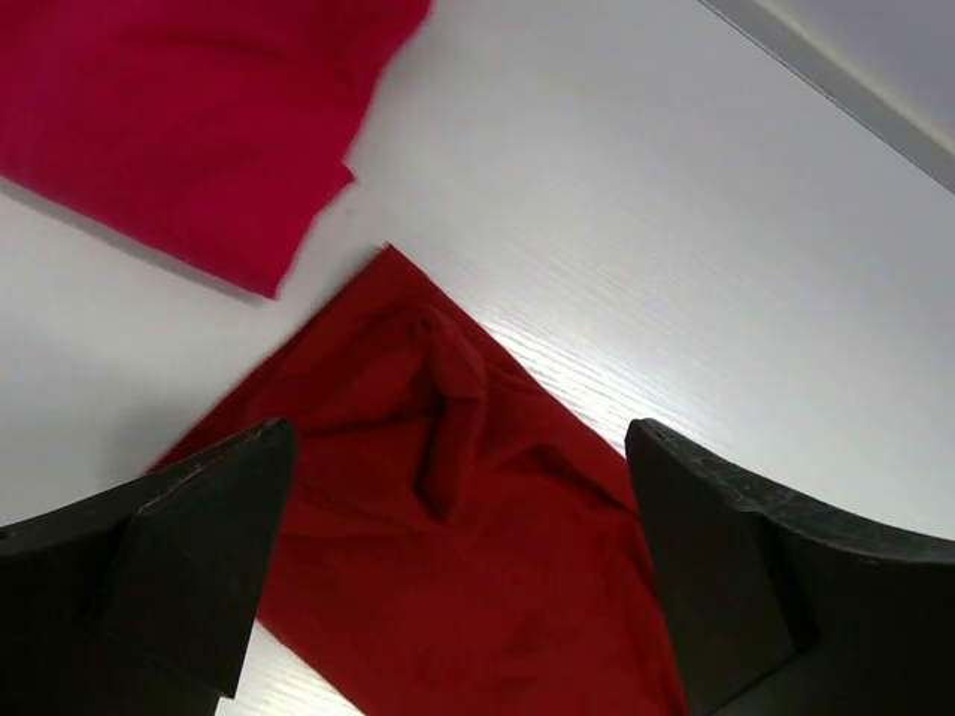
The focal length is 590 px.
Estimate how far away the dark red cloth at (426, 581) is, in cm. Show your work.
Real span ≈ 15.1 cm
Edges: (333, 684), (576, 419)
Span in pixels = √((576 - 333)² + (684 - 419)²) = 360 px
Distance from the camera = focal length · real span / span in pixels = 590 · 15.1 / 360 = 24.7 cm
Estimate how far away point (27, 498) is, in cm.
21.5
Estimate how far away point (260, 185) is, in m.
0.209
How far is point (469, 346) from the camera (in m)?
0.248
